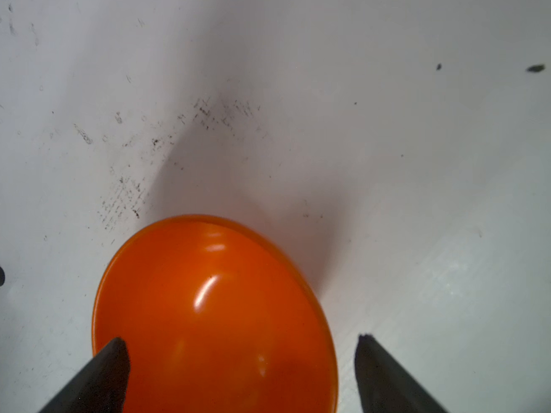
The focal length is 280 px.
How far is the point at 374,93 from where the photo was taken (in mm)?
150

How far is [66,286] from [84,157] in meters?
0.094

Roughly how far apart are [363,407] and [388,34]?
15.2 cm

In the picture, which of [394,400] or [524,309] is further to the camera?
[524,309]

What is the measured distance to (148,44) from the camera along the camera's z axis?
0.174 m

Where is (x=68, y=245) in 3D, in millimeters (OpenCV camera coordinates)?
(-157, 27, 199)

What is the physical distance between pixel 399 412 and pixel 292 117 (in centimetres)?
12.7

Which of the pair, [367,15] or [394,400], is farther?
[367,15]

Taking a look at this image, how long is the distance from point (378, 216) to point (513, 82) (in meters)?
0.081

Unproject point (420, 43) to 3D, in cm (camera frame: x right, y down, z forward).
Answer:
(7.0, -7.5, 14.4)

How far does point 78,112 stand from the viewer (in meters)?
0.189

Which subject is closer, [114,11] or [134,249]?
[134,249]

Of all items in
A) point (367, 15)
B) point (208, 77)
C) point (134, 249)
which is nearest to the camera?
point (134, 249)

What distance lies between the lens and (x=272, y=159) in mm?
163

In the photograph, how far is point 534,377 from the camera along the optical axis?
148 mm

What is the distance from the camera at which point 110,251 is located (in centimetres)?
19.2

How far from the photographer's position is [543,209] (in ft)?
0.462

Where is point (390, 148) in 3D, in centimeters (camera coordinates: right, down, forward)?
(5.7, -2.8, 15.1)

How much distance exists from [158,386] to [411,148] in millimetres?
172

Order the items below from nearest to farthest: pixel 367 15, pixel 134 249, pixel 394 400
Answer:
pixel 394 400 → pixel 134 249 → pixel 367 15

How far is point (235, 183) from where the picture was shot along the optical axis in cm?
16.9

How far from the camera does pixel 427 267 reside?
15.2cm

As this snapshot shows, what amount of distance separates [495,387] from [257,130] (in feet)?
0.544
